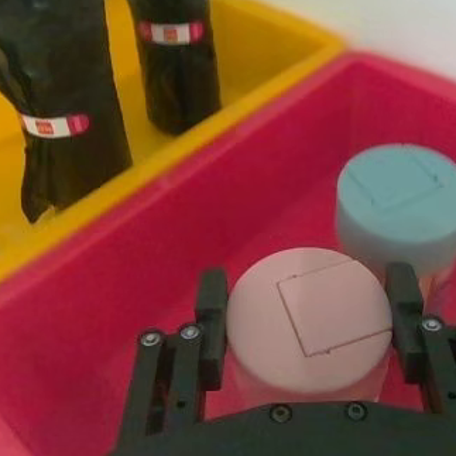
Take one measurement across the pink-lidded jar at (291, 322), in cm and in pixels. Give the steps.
True size ≈ 4.5 cm
Opposite edges: (227, 324), (391, 321)
Size in pixels = √((391 − 227)² + (324 − 321)²) = 164 px
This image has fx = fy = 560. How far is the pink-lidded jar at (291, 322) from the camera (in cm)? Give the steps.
Distance = focal length × true size ÷ size in pixels = 560 × 4.5 ÷ 164 = 15.4 cm
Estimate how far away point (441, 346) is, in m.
0.137
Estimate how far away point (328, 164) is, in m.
0.321
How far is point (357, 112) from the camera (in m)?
0.315
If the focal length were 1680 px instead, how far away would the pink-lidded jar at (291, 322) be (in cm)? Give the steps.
Distance = focal length × true size ÷ size in pixels = 1680 × 4.5 ÷ 164 = 46.1 cm
